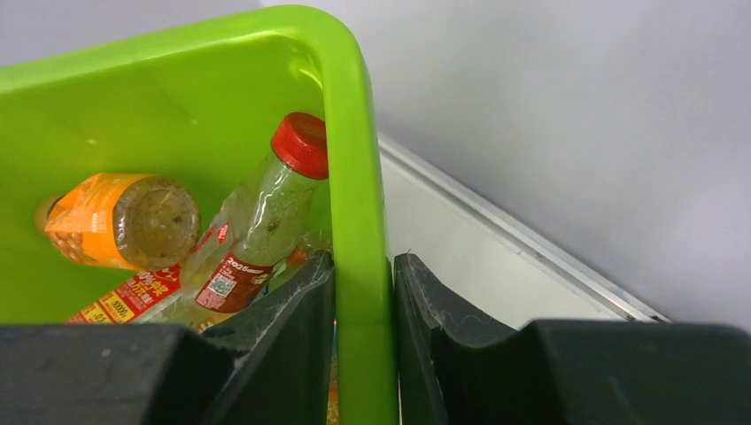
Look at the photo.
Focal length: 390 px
Query: From this photo, how wide is the orange bottle at <116, 217>, in centimeters? Return JSON.
Result: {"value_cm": 5.8}
Query: Measure the orange bottle at <116, 217> for me, longest side. Give it in centimeters. Return JSON.
Result: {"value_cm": 10.9}
Query: How far off is the red-capped bottle at <275, 204> from whoever took this picture, in centimeters? Return JSON.
Result: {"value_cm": 19.5}
Query: Say the depth of the orange bottle at <116, 217>. Give it in centimeters. Return JSON.
Result: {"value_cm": 21.5}
Query: What's the distance between the red-capped bottle at <275, 204> and the orange bottle at <116, 217>, in centimeters? Return JSON.
Result: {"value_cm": 9.8}
